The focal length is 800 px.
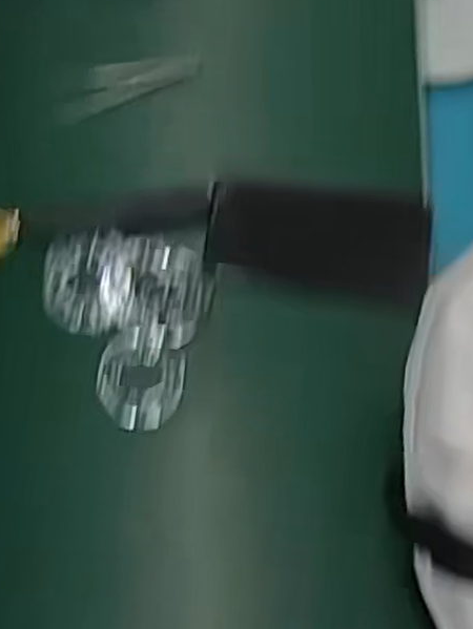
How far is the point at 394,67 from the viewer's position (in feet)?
2.488

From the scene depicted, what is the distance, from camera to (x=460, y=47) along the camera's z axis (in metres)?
1.423

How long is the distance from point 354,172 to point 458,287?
1.492ft

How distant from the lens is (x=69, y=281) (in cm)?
56.7

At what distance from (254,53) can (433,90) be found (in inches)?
29.85

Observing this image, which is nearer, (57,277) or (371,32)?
(57,277)

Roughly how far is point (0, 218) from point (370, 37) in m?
0.398

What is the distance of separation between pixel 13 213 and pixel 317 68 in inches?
14.07

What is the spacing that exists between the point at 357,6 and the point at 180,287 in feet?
1.137

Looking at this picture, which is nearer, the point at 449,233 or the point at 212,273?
the point at 212,273

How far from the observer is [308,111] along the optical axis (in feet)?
2.600

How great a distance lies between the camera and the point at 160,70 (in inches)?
23.29

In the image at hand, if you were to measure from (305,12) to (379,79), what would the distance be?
98 millimetres

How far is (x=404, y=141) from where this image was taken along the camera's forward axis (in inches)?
31.29

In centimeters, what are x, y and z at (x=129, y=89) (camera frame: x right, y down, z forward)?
(-8.0, -16.8, 59.2)

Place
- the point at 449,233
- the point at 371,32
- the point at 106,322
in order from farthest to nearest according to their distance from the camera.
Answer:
the point at 449,233 → the point at 371,32 → the point at 106,322

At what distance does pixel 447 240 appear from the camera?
141.2 cm

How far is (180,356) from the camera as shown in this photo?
56.2cm

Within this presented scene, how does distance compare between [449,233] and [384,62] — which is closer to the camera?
[384,62]

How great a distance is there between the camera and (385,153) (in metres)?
0.802

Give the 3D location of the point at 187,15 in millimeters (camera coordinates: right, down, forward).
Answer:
(-46, -280, 737)

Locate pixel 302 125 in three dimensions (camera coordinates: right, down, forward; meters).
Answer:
(0.067, -0.192, 0.801)

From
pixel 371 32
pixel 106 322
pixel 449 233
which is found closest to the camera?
pixel 106 322
